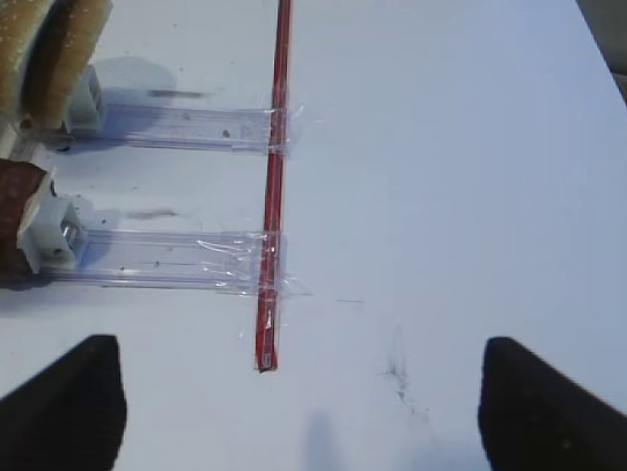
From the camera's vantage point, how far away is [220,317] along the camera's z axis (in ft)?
1.038

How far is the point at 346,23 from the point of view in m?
0.481

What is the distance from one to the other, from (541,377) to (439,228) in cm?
27.0

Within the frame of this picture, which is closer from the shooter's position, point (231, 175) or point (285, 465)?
point (285, 465)

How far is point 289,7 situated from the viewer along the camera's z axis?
48.9cm

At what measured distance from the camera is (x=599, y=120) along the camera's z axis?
1.417ft

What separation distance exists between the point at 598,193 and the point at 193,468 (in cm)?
31.0

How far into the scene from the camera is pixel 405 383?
303mm

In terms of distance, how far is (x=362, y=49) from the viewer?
463mm

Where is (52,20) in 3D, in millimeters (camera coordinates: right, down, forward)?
(-147, -122, 316)

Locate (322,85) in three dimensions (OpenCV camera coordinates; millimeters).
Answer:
(7, -116, 434)

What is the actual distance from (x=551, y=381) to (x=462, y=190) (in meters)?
0.297

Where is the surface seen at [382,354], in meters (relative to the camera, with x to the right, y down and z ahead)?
(0.038, 0.065, 0.311)

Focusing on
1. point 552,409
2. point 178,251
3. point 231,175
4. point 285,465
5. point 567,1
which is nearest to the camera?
point 552,409

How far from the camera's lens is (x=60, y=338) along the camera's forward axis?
0.302m

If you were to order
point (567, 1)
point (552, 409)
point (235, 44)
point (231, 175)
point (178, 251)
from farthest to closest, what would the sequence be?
point (567, 1) > point (235, 44) > point (231, 175) > point (178, 251) > point (552, 409)

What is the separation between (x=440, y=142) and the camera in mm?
407

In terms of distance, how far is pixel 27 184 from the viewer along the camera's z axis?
0.953ft

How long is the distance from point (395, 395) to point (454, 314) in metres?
0.062

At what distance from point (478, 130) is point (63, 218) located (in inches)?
11.38

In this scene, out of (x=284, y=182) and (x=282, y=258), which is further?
(x=284, y=182)

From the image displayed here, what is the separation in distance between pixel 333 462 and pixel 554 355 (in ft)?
0.450

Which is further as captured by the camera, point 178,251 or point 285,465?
point 178,251
